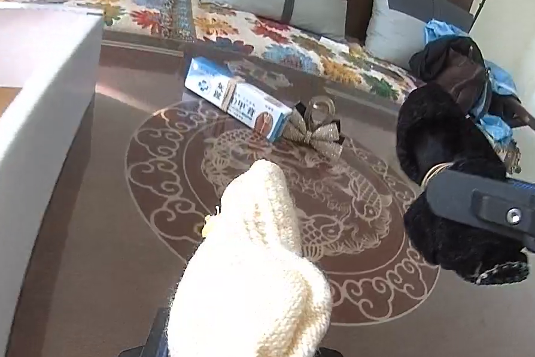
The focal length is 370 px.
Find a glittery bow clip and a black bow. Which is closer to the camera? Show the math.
Glittery bow clip: at (319, 127), depth ≈ 43.4 cm
Black bow: at (444, 132), depth ≈ 14.9 cm
Comparison: 14.9 < 43.4
Answer: black bow
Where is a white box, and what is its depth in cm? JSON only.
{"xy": [19, 164], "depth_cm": 17.4}
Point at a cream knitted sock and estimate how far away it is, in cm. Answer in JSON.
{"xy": [252, 307], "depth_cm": 9.8}
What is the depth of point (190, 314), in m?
0.10
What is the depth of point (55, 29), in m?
0.32
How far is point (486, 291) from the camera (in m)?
0.35
